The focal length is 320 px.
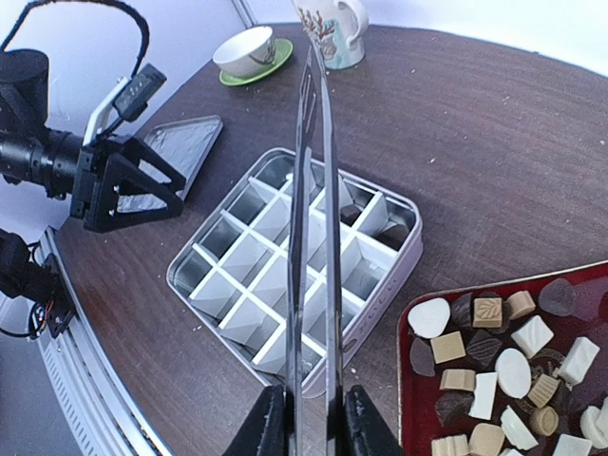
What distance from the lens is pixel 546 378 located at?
17.7 cm

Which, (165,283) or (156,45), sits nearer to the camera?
(165,283)

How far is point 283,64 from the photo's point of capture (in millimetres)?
541

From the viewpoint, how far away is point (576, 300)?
205 millimetres

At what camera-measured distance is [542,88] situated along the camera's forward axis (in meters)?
0.330

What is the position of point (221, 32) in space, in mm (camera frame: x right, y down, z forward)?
(-228, -504, 719)

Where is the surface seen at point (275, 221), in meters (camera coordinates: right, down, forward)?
(-0.032, -0.004, 0.309)

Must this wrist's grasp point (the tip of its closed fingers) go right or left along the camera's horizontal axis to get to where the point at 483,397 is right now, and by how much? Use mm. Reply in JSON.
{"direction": "right", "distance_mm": 123}

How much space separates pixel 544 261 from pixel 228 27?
0.857 meters

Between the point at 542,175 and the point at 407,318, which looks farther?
the point at 542,175

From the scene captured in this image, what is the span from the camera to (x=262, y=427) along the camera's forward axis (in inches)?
2.63

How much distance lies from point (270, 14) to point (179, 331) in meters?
0.751

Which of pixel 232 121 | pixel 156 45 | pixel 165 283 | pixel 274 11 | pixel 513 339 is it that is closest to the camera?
pixel 513 339

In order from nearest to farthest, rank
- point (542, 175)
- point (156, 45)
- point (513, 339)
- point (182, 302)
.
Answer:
point (513, 339), point (542, 175), point (182, 302), point (156, 45)

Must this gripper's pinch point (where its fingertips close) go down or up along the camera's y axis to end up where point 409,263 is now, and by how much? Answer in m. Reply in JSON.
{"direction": "up", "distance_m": 0.023}

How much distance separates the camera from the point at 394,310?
26.6 centimetres

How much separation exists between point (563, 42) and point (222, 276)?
0.583 metres

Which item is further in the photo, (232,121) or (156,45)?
(156,45)

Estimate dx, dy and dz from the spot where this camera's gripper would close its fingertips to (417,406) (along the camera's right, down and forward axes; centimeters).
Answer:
(8.3, 8.5, 12.2)

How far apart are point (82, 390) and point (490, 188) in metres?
0.554

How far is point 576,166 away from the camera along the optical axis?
0.264 m

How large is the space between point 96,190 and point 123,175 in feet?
0.084

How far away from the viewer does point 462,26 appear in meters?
0.442

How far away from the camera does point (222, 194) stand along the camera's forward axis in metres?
0.412

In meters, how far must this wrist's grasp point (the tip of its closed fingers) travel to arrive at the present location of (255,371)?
0.144

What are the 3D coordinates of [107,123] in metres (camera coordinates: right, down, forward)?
(-0.182, -0.093, 0.243)

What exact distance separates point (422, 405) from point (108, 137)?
362 mm
